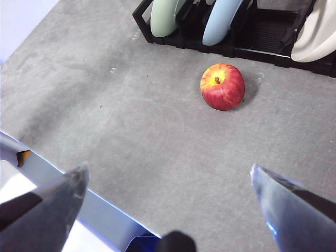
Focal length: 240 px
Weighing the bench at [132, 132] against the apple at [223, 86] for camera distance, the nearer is the apple.
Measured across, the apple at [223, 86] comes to 2.7 inches.
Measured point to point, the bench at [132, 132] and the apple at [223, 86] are 7.7 inches apart.
